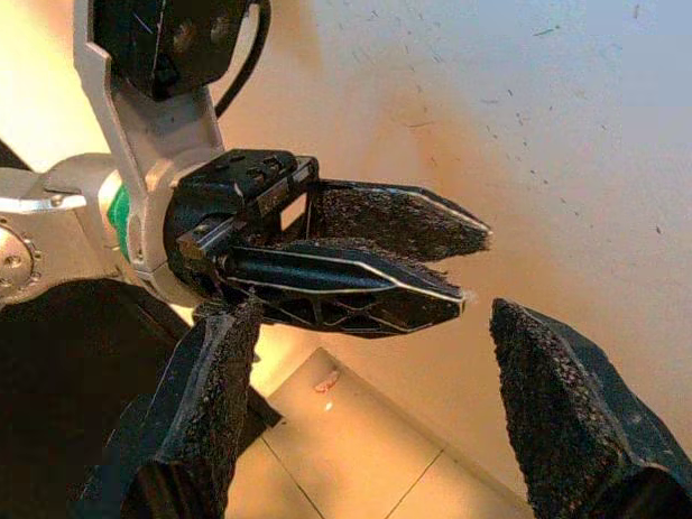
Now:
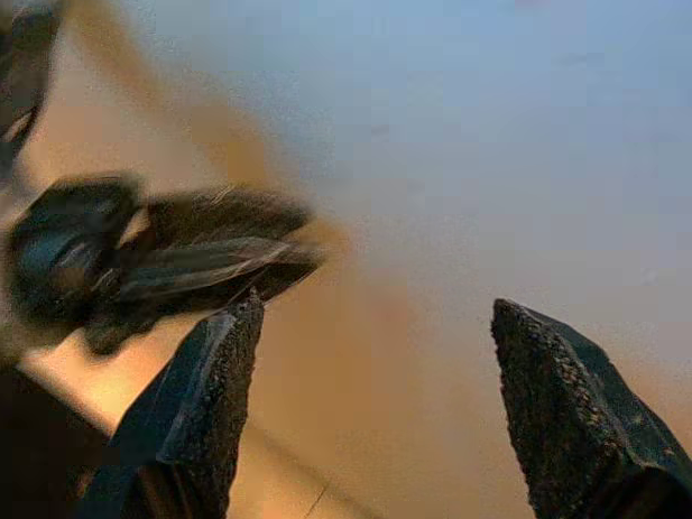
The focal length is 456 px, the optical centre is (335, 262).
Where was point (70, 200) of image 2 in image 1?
moved
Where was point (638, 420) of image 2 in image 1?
on the gripper
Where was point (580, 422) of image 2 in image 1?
on the gripper
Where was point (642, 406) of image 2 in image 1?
on the gripper
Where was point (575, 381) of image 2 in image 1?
on the gripper
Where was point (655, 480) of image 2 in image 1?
on the gripper
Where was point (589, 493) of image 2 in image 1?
on the gripper
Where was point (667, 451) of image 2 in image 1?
on the gripper
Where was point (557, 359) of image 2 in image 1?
on the gripper
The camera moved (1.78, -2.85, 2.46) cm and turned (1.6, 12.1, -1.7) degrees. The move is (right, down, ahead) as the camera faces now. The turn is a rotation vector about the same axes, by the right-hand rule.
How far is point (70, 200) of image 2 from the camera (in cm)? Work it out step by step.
In image 1: it moved, so can't triangulate
Estimated depth ≈ 14.8 cm
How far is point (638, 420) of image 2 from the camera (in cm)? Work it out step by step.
In image 1: it moves with the camera, so can't triangulate
Estimated depth ≈ 7.0 cm
